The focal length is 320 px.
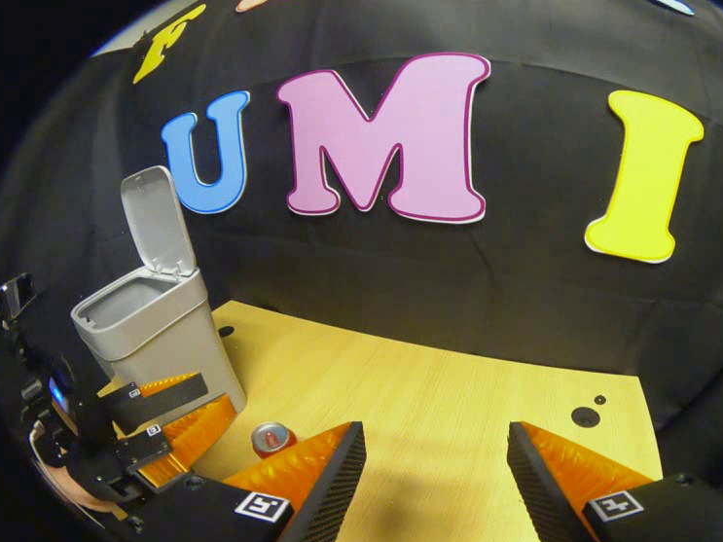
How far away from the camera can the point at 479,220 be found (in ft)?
1.48

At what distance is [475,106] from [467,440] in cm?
57.7

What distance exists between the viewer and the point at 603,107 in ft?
0.89

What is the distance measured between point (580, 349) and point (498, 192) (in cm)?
38.1

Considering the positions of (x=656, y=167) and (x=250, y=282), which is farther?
(x=250, y=282)

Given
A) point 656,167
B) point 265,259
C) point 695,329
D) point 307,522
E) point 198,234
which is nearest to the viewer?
point 307,522

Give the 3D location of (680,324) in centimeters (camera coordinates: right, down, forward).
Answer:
(56.5, 9.1, 32.9)

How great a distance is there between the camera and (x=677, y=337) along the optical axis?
1.116 feet

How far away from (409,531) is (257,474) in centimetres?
34.9

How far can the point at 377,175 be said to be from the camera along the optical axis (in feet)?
1.60

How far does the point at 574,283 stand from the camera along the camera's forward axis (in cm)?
42.0

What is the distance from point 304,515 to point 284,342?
26.57 inches

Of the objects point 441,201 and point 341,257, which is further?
point 341,257

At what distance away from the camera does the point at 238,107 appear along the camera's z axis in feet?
1.74

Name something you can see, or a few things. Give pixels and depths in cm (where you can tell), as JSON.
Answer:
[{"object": "can", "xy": [273, 438], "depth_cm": 32.4}, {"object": "bin", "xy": [158, 335]}]

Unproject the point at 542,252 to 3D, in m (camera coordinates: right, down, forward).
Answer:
(0.277, -0.039, 0.425)

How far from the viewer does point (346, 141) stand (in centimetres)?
48.1

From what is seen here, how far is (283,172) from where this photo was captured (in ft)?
1.85
